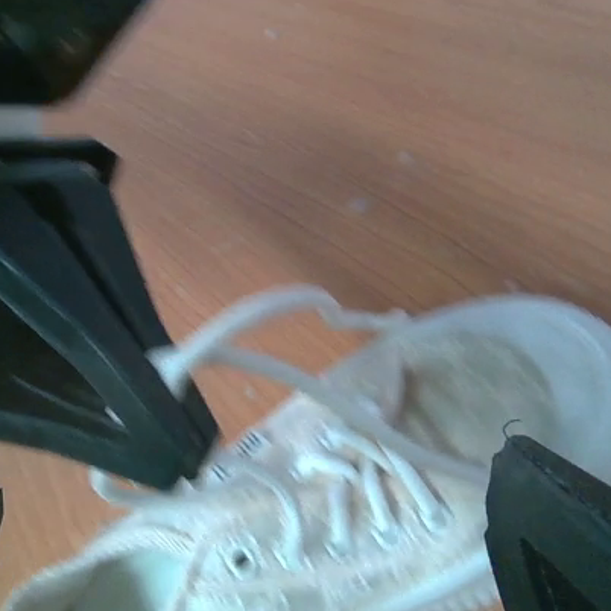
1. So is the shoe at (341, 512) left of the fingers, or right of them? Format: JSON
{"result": "right"}
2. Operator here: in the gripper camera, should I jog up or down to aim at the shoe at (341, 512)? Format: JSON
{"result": "down"}
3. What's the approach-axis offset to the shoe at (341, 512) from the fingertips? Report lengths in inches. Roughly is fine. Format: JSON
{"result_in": 3}
